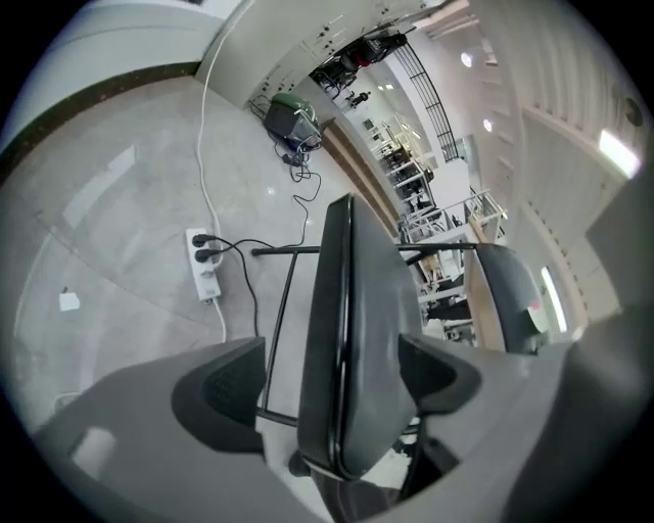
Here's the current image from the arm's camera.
Which is closer to where the photo was taken from, the point at (284, 222) or the point at (241, 212)?
Pretty sure it's the point at (241, 212).
Is the point at (273, 142) more distant from the camera than 20 in? Answer yes or no.
Yes.
How far into the scene is the point at (238, 212), counting from the camera?
Approximately 19.8 in.
